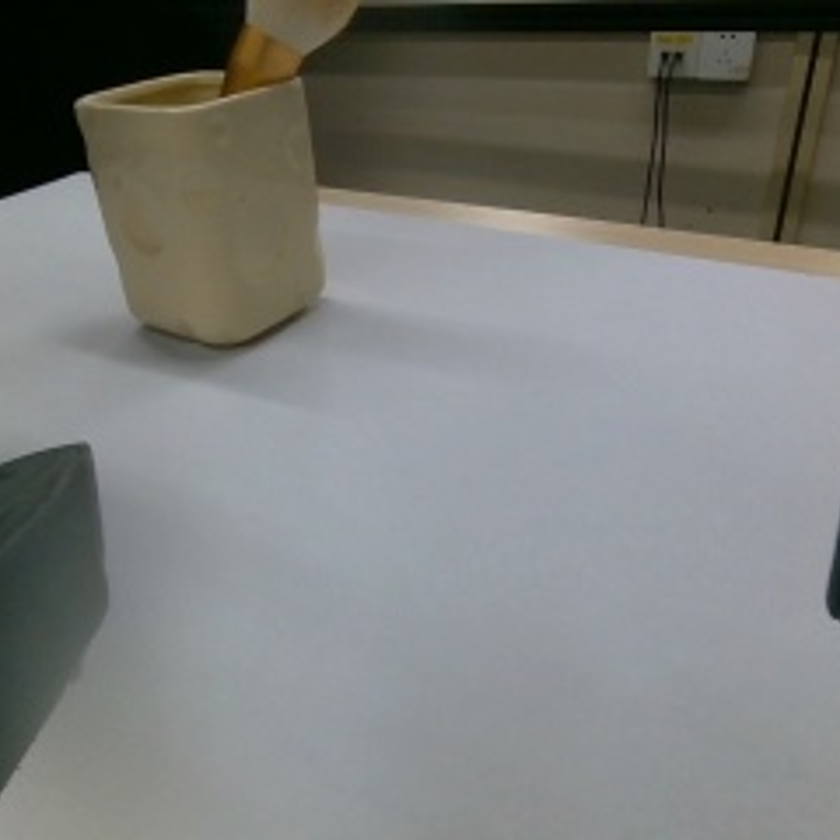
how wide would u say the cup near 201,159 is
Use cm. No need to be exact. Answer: 10 cm.
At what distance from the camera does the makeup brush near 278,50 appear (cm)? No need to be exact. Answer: 32 cm.
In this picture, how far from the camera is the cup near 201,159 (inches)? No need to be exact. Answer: 12 in.
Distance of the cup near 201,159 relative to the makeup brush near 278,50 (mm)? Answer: 63 mm.
